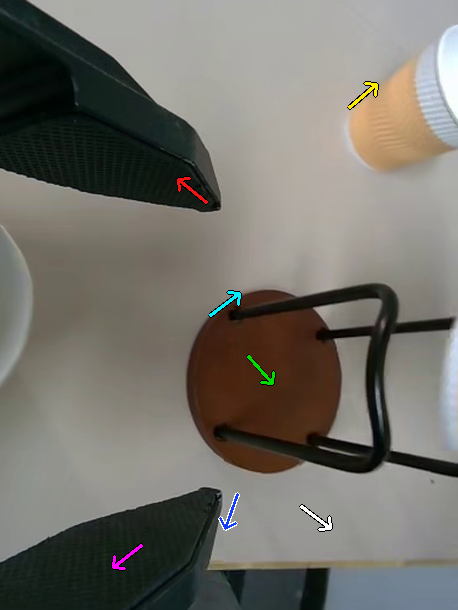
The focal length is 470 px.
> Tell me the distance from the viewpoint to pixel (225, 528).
approx. 24.4 centimeters
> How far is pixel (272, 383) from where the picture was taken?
approx. 26.3 centimeters
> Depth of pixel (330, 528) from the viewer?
approx. 28.2 centimeters
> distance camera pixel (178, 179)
approx. 8.4 centimeters
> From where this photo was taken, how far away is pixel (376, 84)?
approx. 34.3 centimeters
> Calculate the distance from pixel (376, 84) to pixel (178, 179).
approx. 32.0 centimeters
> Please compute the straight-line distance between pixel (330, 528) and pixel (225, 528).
approx. 7.7 centimeters
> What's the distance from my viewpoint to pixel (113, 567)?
approx. 7.5 centimeters
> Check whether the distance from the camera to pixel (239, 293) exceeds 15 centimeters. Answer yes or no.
yes
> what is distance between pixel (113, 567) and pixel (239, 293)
approx. 19.7 centimeters
